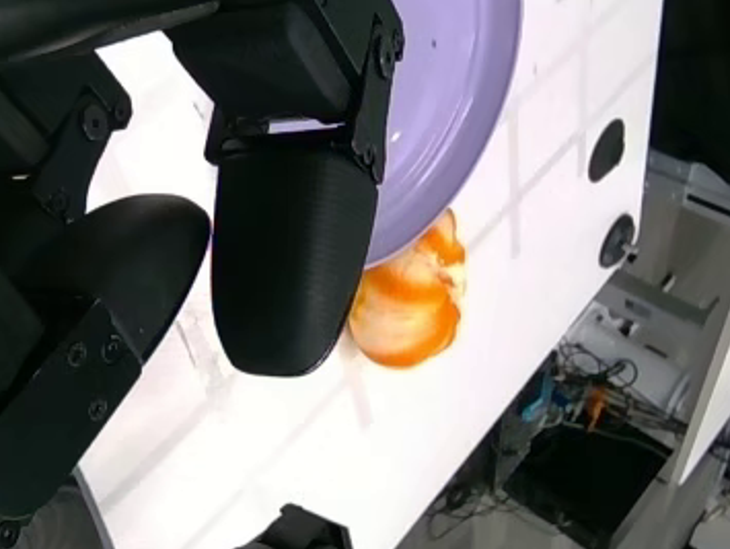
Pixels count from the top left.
<question>The spot at pixel x=237, y=519 nearer to the lens than the spot at pixel x=54, y=272? Return JSON.</question>
<answer>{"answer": false}</answer>
<question>Which of these is closer to the viewer: the spot at pixel x=241, y=107 or the spot at pixel x=116, y=513? Return JSON.</question>
<answer>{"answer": "spot at pixel x=241, y=107"}</answer>
<question>I want to know how far the spot at pixel x=288, y=478 is from the camera. [inches] Return JSON.</question>
<answer>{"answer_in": 20.8}</answer>
<question>distance from the spot at pixel x=116, y=513 to the spot at pixel x=402, y=445 in inches? Return JSON.</question>
<answer>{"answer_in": 10.9}</answer>
